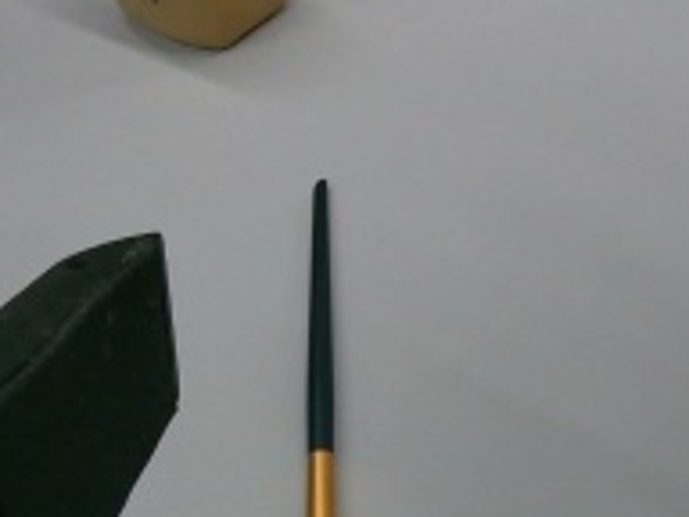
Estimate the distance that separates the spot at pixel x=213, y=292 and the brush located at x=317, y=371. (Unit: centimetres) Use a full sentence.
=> The real-world distance between the spot at pixel x=213, y=292 and the brush located at x=317, y=371 is approximately 5.0 centimetres.
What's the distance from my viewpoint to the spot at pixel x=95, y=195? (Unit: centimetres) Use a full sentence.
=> The spot at pixel x=95, y=195 lies at roughly 30.0 centimetres from the camera.
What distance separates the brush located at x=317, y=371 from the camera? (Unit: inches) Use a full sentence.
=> The camera sees the brush located at x=317, y=371 at a depth of 9.3 inches.
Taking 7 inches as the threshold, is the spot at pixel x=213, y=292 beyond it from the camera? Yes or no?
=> Yes
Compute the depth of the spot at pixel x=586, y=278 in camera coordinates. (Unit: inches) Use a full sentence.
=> The camera sees the spot at pixel x=586, y=278 at a depth of 9.9 inches.
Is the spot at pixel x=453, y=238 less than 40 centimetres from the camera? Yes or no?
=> Yes
